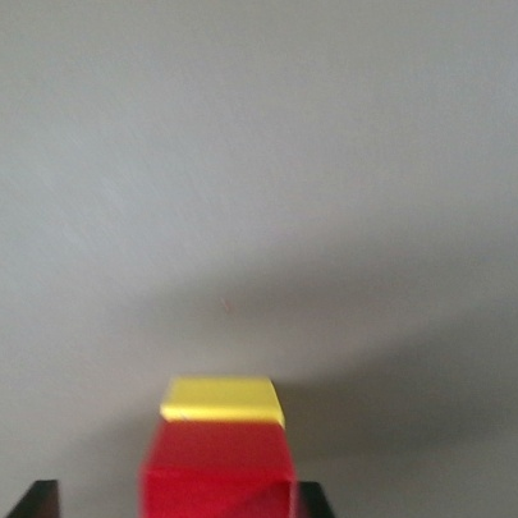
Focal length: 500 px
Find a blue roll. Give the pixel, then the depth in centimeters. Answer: This image doesn't seem to have a blue roll in it.
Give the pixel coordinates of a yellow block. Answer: (221, 399)
